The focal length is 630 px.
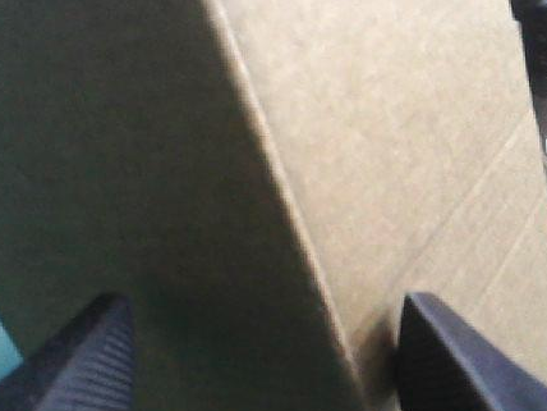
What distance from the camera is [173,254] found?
118 millimetres

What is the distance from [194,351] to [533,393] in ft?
0.221

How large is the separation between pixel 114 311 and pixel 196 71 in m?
0.042

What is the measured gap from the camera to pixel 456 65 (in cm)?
16.0

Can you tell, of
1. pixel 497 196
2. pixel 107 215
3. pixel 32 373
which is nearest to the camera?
pixel 32 373

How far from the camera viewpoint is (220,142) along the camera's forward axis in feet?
0.324

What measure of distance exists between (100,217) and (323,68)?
5.1 centimetres

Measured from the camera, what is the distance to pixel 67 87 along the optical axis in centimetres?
10.9

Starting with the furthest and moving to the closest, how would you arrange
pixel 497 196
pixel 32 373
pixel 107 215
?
pixel 497 196 → pixel 107 215 → pixel 32 373

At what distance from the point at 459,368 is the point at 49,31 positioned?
8.3 centimetres

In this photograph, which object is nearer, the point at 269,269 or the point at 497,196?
the point at 269,269

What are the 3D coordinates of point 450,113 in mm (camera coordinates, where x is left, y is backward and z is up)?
(-44, -156, 23)

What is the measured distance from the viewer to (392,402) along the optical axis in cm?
12.5

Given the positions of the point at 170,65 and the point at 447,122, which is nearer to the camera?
the point at 170,65

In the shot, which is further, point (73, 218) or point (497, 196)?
point (497, 196)

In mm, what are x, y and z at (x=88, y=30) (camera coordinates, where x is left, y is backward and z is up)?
(30, -100, 28)

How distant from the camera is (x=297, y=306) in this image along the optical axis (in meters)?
0.109

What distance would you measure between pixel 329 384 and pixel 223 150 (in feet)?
0.155

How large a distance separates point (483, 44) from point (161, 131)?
112 mm

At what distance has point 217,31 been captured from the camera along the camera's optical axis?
0.089m

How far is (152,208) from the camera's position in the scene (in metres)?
0.114

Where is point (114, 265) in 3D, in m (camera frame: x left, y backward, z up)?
(0.032, -0.128, -0.012)

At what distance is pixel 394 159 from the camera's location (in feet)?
0.427
